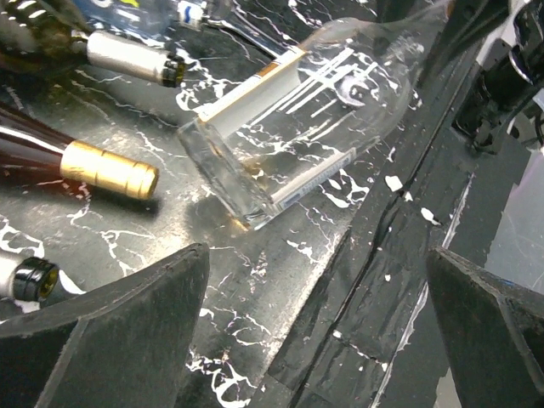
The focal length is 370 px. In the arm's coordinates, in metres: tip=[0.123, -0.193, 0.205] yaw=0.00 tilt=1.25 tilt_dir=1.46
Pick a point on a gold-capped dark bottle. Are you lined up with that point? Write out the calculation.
Gold-capped dark bottle: at (14, 144)
Spot straight below the gripper: (248, 301)
Error right in the image ≈ -0.179 m
Error up in the image ≈ 0.096 m
Image right, in the arm's axes = (cos(yaw), sin(yaw)) = (cos(0.00), sin(0.00)) = (1.000, 0.000)
Image up, in the arm's axes = (-sin(yaw), cos(yaw)) = (0.000, 1.000)
Move = error right × image right + error up × image up = -0.179 × (1.000, 0.000) + 0.096 × (0.000, 1.000) = (-0.179, 0.096) m
New position = tip + move = (0.123, -0.193) + (-0.179, 0.096) = (-0.056, -0.097) m
Distance to move = √((-0.179)² + 0.096²) = 0.203 m
Lined up (within 0.02 m)? 0.203 ≥ 0.02, so no
